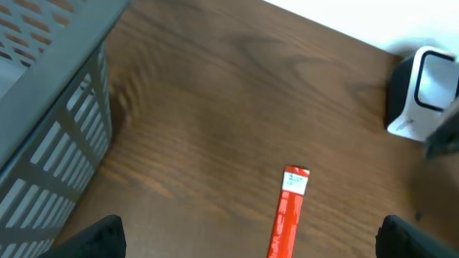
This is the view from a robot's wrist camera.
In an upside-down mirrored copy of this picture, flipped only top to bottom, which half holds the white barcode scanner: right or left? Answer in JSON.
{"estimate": "right"}
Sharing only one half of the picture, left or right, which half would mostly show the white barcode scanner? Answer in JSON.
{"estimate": "right"}
